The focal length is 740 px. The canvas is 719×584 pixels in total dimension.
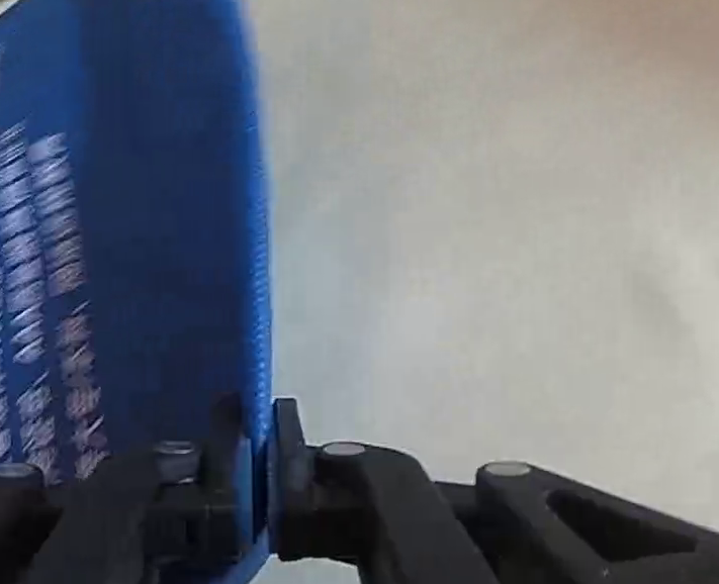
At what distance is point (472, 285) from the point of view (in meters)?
0.182

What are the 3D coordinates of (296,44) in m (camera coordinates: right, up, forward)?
(-0.023, 0.096, 0.280)

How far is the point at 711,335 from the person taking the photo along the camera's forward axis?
0.158 meters

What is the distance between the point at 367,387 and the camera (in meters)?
0.170

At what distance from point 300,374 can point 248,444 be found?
66mm

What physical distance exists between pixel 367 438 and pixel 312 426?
0.043 feet

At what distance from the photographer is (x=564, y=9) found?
0.834 feet

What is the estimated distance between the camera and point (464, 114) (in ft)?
0.739

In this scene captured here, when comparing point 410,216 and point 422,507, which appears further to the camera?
point 410,216

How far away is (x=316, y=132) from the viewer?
0.237 m

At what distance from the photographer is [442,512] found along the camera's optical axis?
0.266ft

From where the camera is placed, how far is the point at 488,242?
19.0cm

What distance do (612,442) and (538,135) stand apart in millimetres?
99

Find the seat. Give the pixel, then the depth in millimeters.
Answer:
[628,209], 186 millimeters

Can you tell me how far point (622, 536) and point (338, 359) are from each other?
106 millimetres

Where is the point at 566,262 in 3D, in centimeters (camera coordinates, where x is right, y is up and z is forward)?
(5.1, 0.7, 17.9)

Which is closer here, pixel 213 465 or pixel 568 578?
pixel 568 578
